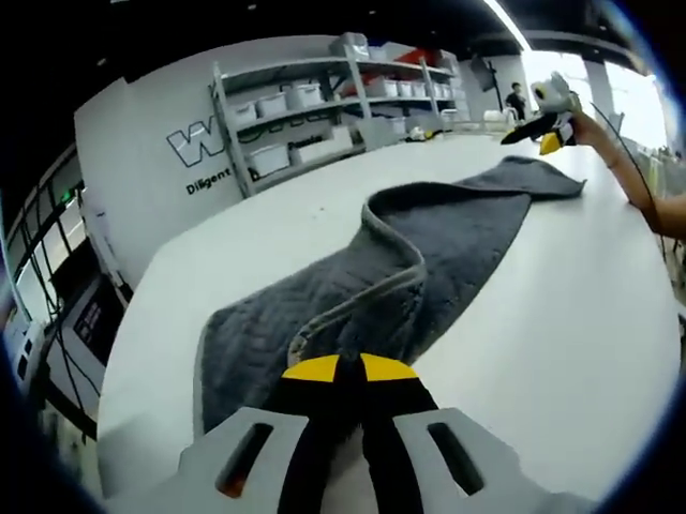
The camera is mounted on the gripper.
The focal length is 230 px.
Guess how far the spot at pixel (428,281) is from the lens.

177 millimetres

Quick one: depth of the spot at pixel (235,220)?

597 millimetres

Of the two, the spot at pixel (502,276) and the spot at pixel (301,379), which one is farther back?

the spot at pixel (502,276)

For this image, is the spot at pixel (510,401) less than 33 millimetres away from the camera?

no

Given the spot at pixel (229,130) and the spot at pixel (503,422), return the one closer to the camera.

the spot at pixel (503,422)

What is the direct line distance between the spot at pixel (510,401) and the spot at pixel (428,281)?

115 millimetres

